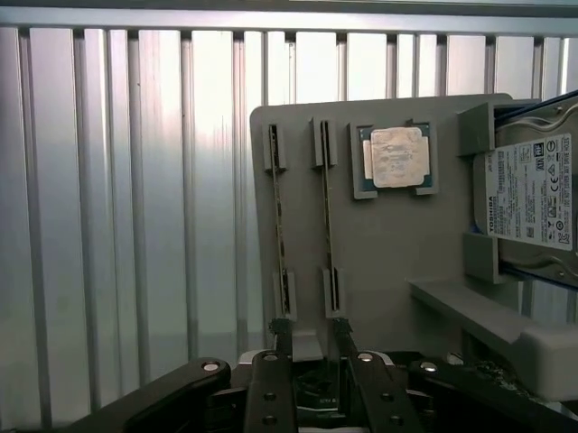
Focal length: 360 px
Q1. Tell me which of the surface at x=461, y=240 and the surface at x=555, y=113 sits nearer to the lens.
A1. Between the surface at x=461, y=240 and the surface at x=555, y=113, the one more in the foreground is the surface at x=555, y=113.

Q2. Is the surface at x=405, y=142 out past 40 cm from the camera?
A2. Nope.

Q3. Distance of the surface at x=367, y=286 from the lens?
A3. Seen from the camera, the surface at x=367, y=286 lies at a depth of 27.8 cm.

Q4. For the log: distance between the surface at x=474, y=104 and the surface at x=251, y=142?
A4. The actual distance between the surface at x=474, y=104 and the surface at x=251, y=142 is close to 17.7 cm.

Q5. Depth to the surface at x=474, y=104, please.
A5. The surface at x=474, y=104 sits 27.6 cm from the camera.

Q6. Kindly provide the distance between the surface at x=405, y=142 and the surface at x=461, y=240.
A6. The distance of the surface at x=405, y=142 from the surface at x=461, y=240 is about 9.2 cm.

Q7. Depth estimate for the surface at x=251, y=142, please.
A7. From where the picture was taken, the surface at x=251, y=142 is about 27.0 cm away.

